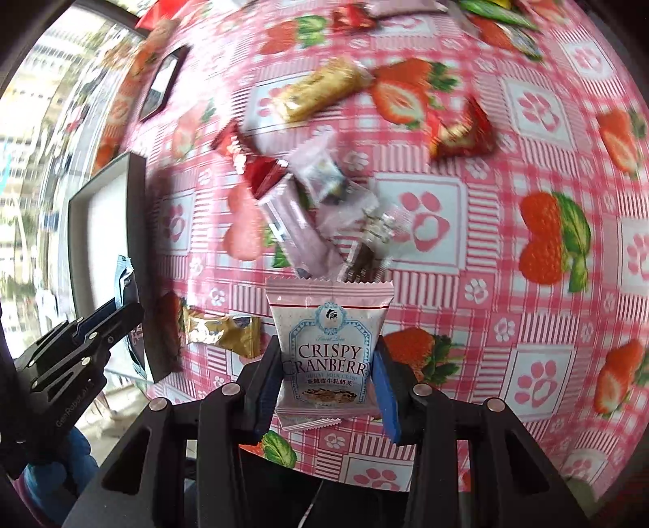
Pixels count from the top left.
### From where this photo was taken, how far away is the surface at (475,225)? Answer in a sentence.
From the look of it, the surface at (475,225) is 16 cm from the camera.

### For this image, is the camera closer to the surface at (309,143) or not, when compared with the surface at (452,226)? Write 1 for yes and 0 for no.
0

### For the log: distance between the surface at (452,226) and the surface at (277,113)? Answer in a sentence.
The Euclidean distance from the surface at (452,226) to the surface at (277,113) measures 19 cm.

